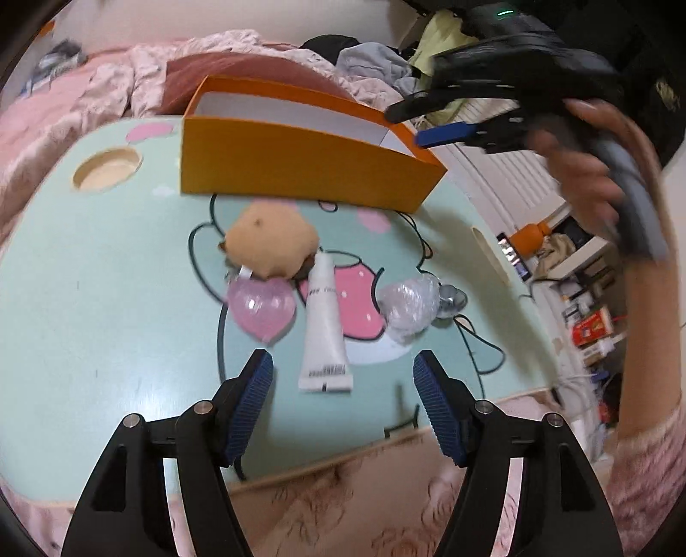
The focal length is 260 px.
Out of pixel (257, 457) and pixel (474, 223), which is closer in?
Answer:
Pixel (257, 457)
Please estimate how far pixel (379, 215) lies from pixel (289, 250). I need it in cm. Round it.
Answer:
14 cm
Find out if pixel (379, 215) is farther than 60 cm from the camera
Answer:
No
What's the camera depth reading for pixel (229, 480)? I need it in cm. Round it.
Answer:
9 cm
